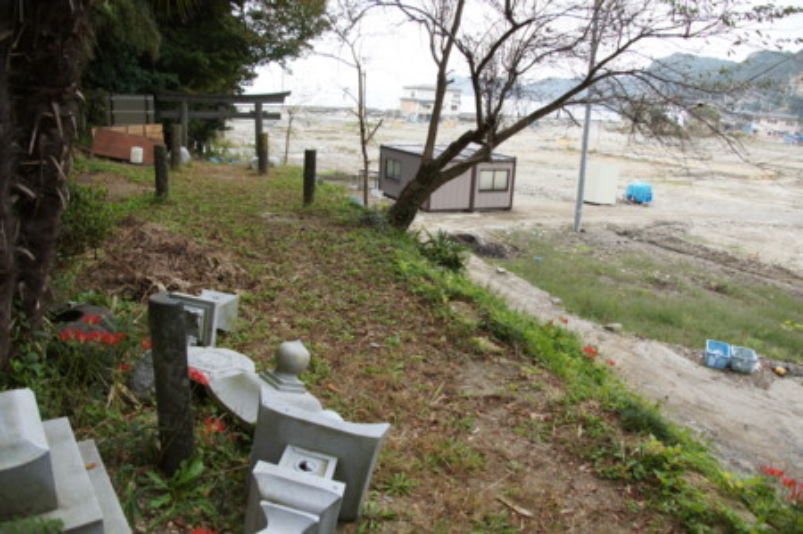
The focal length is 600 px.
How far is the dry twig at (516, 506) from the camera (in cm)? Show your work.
Edge pixels: (496, 497), (533, 517)
True span ≈ 17.0 cm
Span in pixels = √((533 − 496)² + (517 − 497)²) = 42 px
Depth = focal length × true span / span in pixels = 600 × 17.0 / 42 = 242.9 cm
